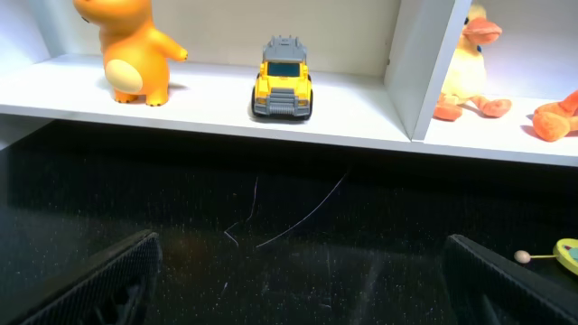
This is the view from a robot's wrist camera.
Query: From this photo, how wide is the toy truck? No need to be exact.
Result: 2 in.
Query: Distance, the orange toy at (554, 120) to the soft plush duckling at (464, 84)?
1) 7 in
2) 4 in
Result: 2) 4 in
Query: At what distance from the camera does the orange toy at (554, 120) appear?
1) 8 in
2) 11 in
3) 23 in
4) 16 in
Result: 2) 11 in
